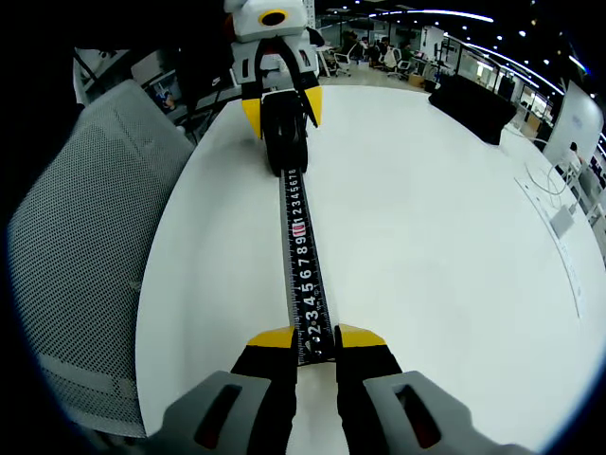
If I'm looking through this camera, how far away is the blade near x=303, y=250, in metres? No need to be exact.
about 0.16 m

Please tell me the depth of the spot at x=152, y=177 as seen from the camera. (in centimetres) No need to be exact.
about 22 cm

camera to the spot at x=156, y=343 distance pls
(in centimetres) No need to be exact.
about 12 cm

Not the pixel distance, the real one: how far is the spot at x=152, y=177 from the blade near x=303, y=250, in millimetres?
about 252 mm

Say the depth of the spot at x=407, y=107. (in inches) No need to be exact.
about 14 in

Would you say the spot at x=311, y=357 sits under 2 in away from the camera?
no

